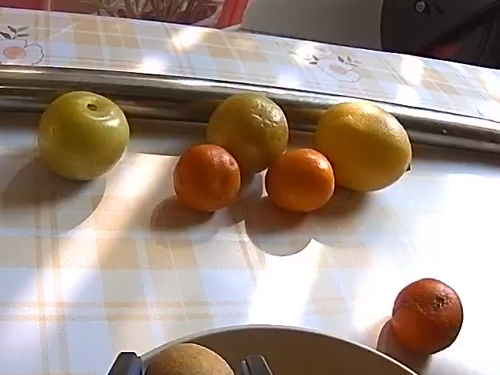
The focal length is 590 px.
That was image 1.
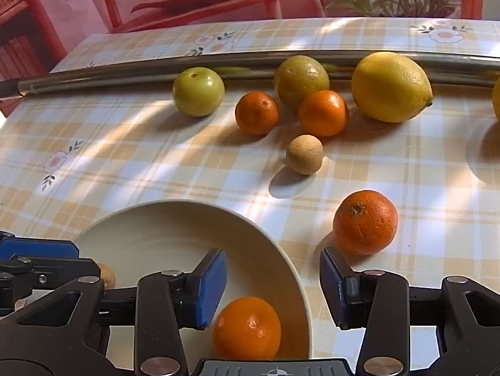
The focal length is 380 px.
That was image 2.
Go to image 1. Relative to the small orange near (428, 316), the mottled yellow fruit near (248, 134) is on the left in the image.
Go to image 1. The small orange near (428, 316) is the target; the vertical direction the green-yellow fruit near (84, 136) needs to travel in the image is down.
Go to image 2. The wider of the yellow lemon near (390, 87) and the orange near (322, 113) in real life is the yellow lemon.
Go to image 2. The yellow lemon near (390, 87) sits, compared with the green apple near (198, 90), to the right in the photo.
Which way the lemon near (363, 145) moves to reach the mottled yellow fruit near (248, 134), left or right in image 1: left.
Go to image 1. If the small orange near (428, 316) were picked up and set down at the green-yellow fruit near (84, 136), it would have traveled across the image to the left.
